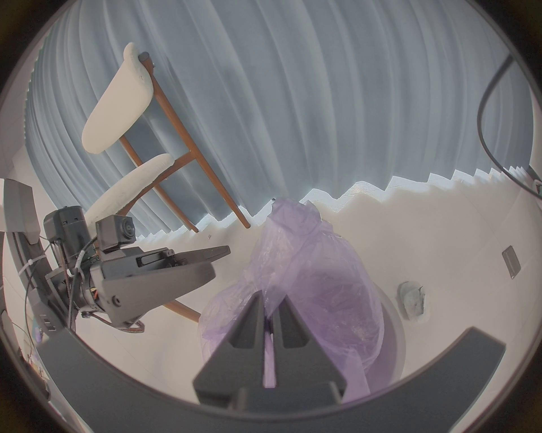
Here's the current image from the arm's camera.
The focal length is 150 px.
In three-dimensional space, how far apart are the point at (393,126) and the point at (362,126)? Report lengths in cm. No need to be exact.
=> Around 11cm
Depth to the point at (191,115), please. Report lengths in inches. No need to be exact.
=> Around 15in
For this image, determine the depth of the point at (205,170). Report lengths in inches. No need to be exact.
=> Around 19in
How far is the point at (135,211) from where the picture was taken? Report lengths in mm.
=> Around 750mm
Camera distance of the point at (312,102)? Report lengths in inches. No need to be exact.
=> Around 15in
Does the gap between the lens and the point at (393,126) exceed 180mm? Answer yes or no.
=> Yes
